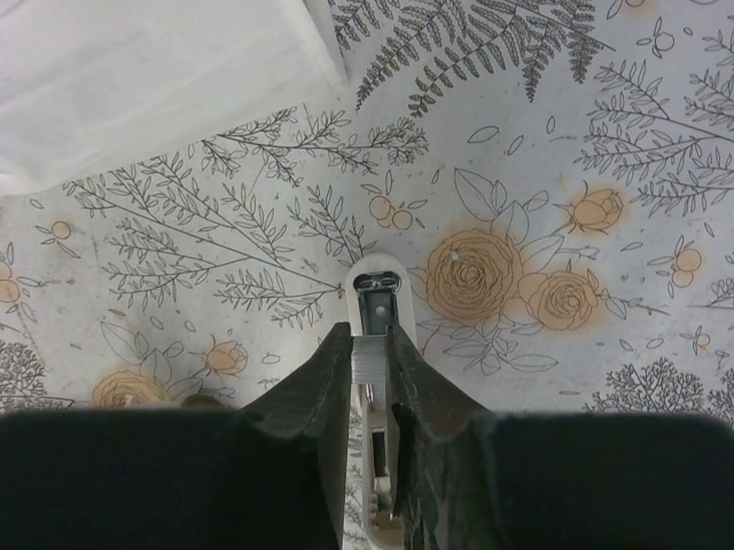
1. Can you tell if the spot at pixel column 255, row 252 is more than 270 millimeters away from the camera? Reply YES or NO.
NO
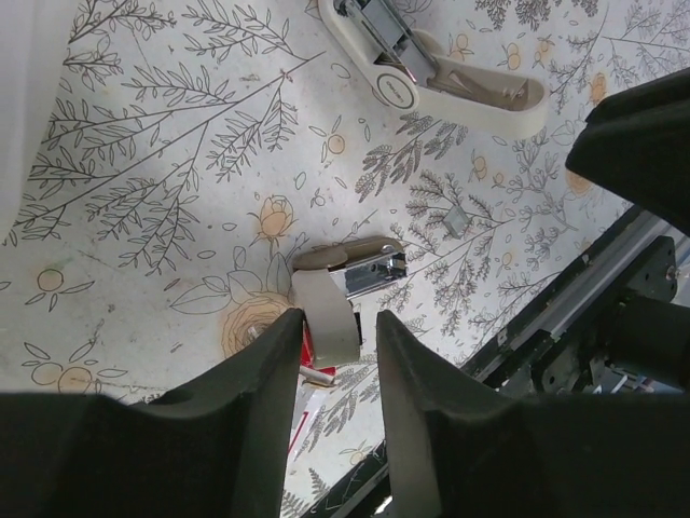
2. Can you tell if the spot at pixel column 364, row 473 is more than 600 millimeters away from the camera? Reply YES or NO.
NO
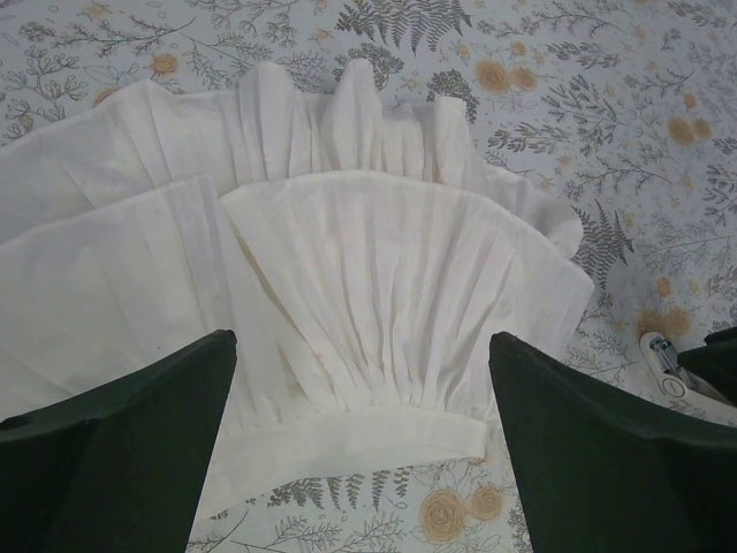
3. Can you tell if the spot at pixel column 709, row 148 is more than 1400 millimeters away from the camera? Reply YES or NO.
NO
